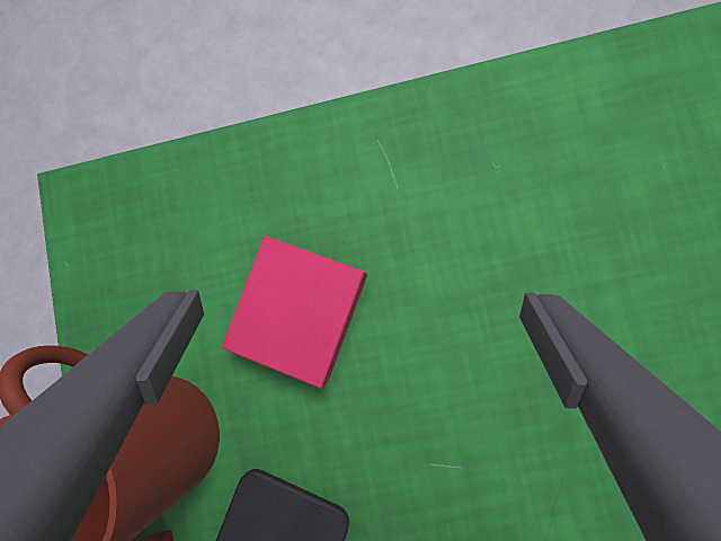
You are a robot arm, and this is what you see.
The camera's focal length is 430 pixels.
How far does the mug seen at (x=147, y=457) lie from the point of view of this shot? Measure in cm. Depth: 20.4 cm.
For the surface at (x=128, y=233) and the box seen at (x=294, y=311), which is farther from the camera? The surface at (x=128, y=233) is further away.
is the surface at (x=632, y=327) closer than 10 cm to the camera No
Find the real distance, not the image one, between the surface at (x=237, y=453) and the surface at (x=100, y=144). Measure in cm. Around 111.3 cm.
